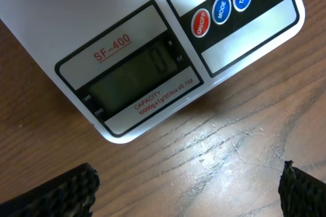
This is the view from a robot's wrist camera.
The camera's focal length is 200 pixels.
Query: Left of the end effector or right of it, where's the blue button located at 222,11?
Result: right
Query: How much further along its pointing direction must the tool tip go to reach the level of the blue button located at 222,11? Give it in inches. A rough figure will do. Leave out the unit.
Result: 2
